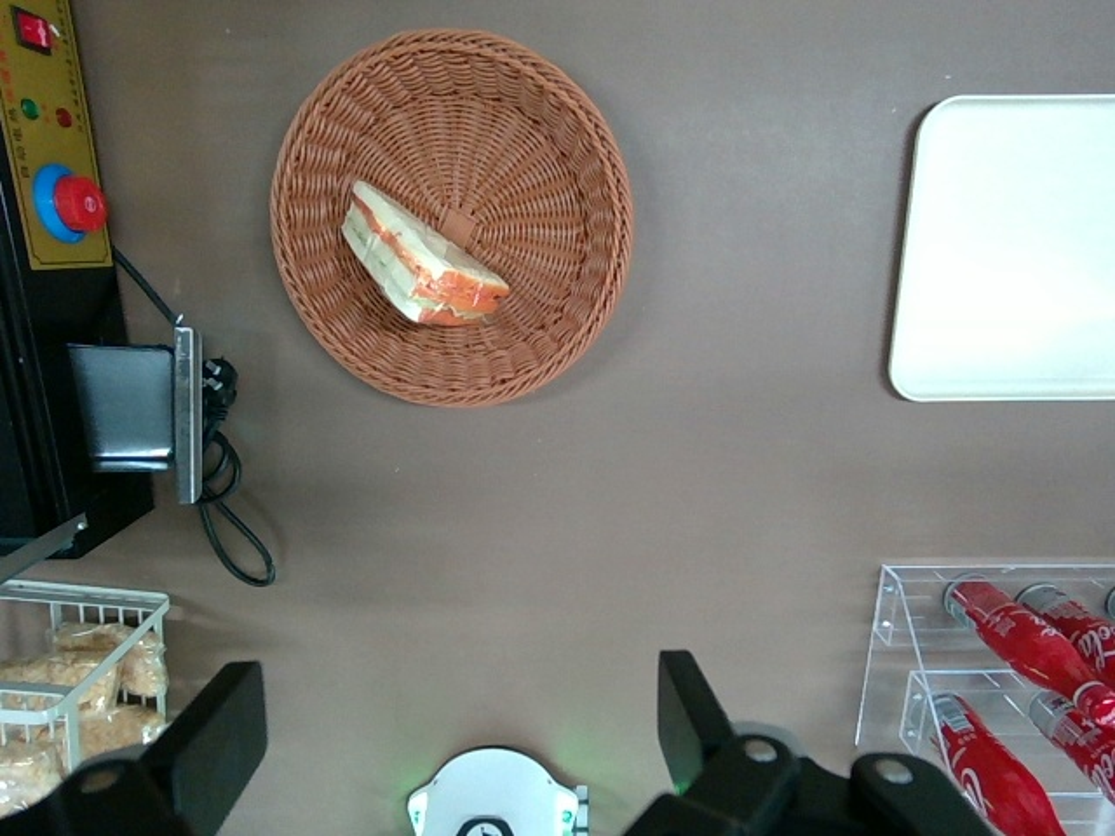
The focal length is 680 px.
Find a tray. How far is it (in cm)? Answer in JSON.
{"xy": [1013, 242], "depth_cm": 60.6}
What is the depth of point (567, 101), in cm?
52.7
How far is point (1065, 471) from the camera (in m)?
0.665
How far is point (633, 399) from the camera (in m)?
0.641
